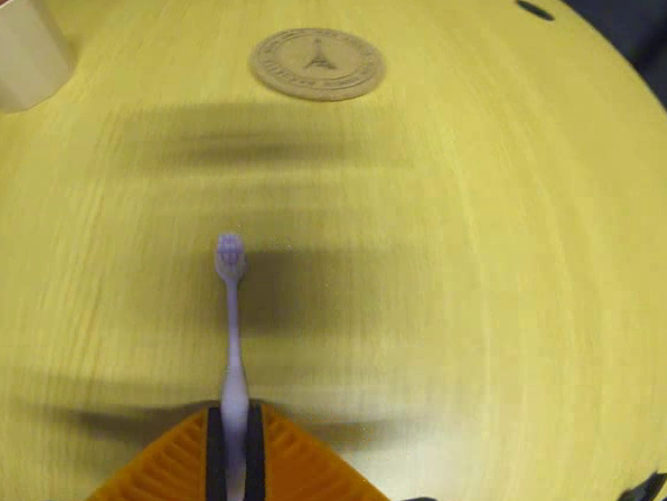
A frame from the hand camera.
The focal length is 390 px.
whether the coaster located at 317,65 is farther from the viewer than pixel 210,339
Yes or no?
Yes.
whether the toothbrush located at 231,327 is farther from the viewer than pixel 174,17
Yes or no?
No.
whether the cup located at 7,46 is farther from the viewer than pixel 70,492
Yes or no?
Yes.
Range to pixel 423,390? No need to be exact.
0.15 meters from the camera.
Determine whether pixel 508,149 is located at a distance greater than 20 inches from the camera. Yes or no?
No.
